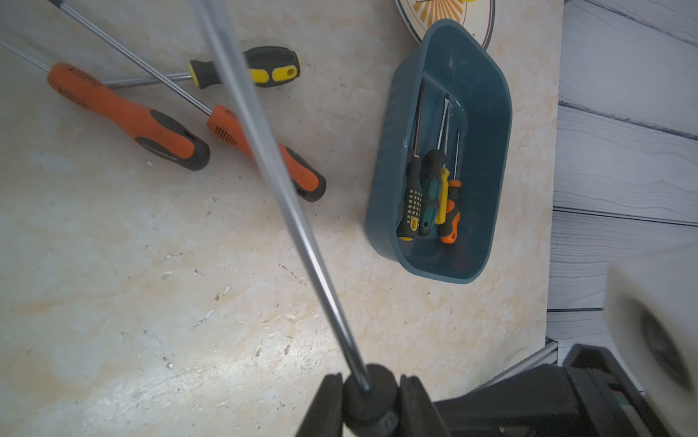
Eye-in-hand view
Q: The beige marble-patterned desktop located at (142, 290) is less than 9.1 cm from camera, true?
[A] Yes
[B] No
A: B
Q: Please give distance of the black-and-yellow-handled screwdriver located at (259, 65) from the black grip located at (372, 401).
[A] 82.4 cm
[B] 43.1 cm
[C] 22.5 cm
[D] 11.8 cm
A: C
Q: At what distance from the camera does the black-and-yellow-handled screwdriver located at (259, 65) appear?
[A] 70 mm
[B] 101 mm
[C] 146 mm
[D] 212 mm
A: D
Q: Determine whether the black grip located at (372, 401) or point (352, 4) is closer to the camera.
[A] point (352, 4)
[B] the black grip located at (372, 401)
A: B
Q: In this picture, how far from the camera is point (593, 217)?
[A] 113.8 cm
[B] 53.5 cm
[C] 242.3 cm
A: B
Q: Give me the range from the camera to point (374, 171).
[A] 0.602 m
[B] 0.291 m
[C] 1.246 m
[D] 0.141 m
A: B
